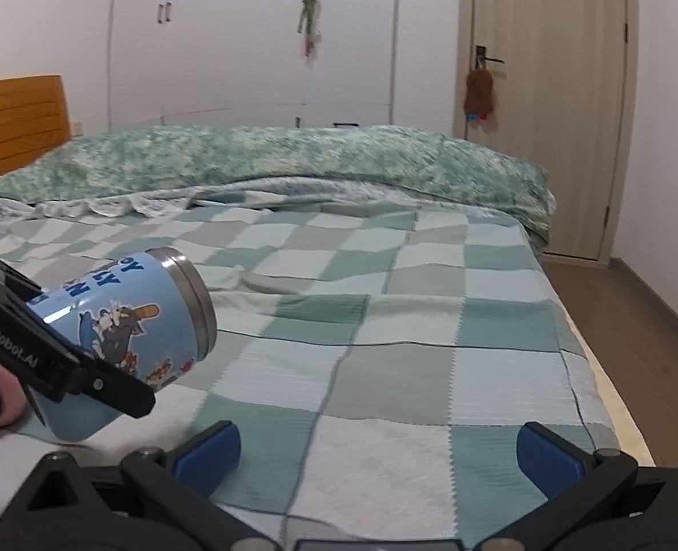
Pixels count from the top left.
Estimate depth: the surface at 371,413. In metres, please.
0.297
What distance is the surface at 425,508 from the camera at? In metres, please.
0.210
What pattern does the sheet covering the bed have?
Green, grey and white checks
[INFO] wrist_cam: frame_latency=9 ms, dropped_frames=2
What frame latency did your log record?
9 ms
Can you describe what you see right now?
I see a bedroom with a neatly spread bed, white cupboards and a door behind it, and a black gripper holding a blue cup on the left.
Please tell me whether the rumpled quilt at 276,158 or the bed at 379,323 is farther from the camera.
rumpled quilt
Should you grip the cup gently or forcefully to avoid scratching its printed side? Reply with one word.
Gently
